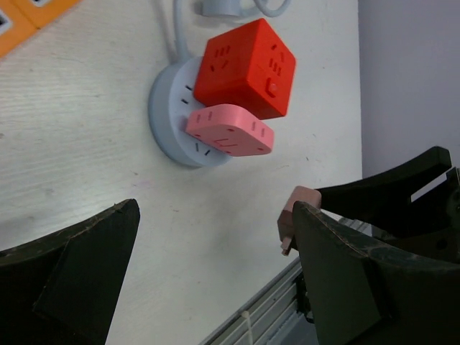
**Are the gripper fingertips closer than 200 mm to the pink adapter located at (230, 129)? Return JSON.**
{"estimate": true}

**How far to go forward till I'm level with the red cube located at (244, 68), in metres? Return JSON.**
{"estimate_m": 0.109}

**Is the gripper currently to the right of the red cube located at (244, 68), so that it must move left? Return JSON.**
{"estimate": false}

